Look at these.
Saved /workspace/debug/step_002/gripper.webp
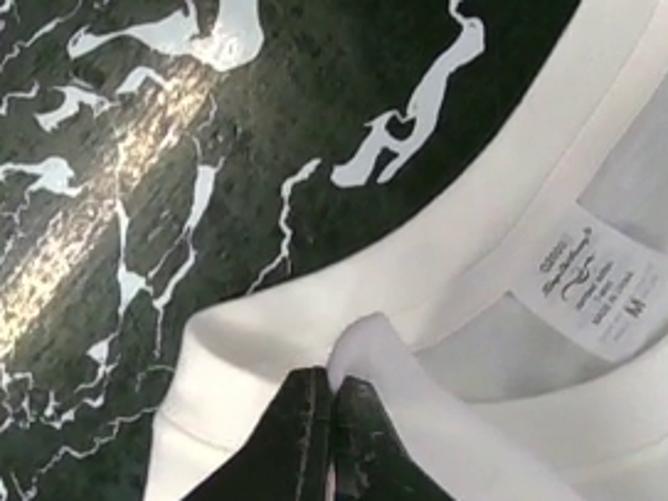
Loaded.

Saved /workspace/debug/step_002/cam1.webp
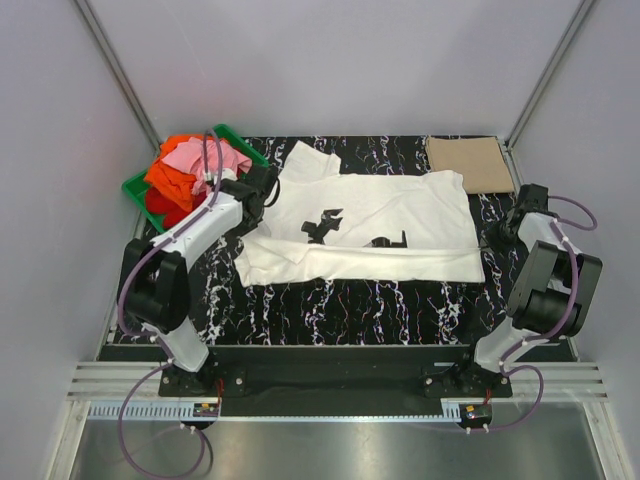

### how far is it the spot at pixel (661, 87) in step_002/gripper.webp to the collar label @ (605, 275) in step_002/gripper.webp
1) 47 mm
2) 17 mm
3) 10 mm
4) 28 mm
1

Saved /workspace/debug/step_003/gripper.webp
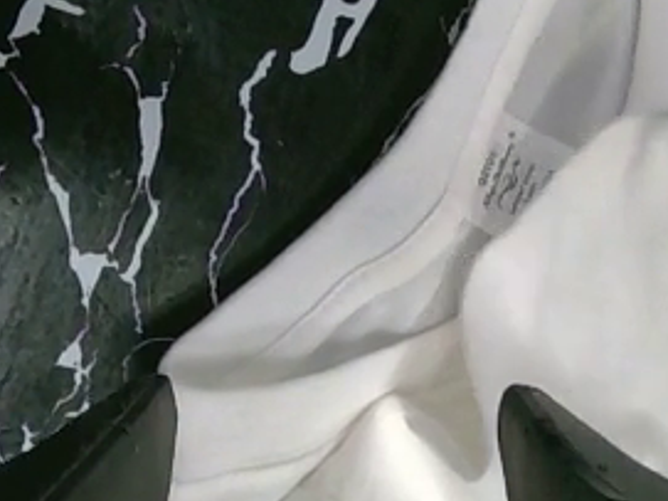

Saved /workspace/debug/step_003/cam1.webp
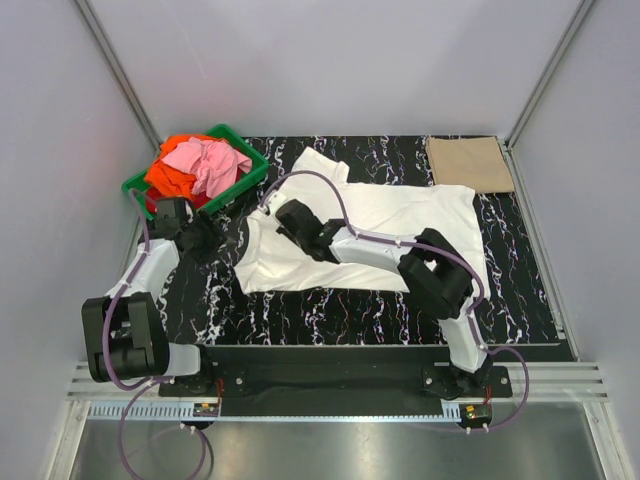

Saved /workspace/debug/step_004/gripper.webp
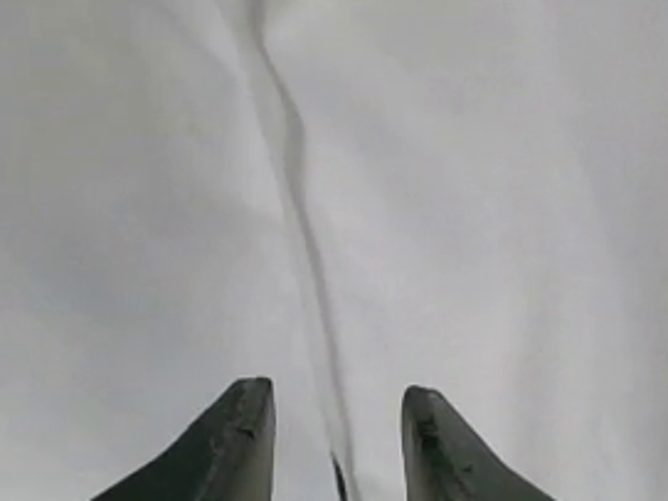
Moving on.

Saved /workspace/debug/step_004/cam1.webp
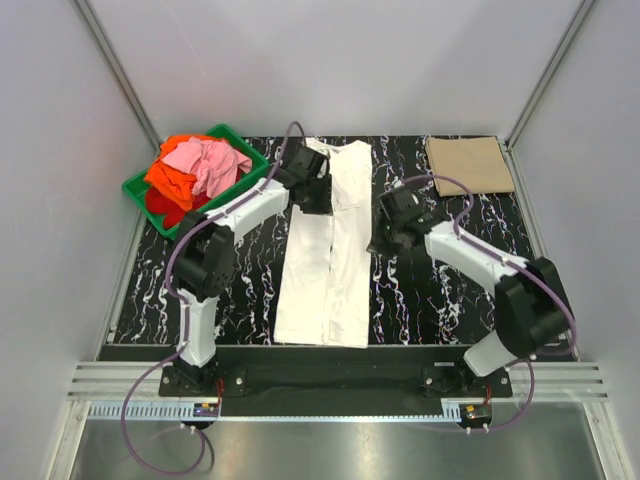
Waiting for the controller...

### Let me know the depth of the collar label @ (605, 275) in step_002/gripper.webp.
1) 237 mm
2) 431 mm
1

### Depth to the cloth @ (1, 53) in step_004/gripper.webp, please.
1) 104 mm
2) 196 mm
2

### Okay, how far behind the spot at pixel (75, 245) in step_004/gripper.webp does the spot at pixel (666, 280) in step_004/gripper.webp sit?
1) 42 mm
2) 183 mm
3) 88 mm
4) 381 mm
1

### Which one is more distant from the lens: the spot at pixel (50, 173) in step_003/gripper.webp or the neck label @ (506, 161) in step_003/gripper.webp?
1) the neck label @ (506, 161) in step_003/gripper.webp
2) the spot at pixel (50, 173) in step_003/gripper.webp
1

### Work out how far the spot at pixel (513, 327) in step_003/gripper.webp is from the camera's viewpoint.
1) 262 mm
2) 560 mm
1

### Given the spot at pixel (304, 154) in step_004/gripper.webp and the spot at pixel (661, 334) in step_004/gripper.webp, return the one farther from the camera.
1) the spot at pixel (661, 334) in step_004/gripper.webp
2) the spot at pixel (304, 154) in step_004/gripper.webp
1

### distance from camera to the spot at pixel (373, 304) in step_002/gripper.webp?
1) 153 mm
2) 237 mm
2

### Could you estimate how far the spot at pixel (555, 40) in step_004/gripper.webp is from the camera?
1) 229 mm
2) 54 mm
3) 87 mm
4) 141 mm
1

